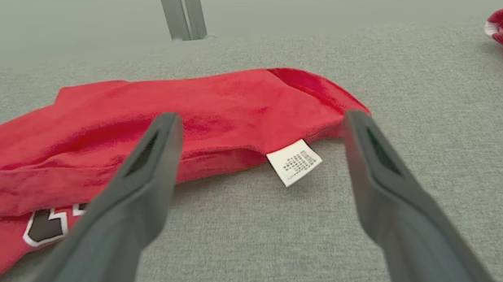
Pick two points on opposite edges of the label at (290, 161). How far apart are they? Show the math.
True span ≈ 2.7 cm
Opposite edges: (276, 172), (311, 148)
Span in the image = √((311 - 276)² + (172 - 148)²) = 42 px
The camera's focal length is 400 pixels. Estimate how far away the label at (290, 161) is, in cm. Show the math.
Depth = focal length · true span / span in the image = 400 · 2.7 / 42 = 25.7 cm
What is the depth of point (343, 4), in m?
0.770
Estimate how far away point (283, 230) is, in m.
0.228
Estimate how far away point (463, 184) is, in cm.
23.9
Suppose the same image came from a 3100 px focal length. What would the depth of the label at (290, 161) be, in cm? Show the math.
Depth = focal length · true span / span in the image = 3100 · 2.7 / 42 = 199.3 cm
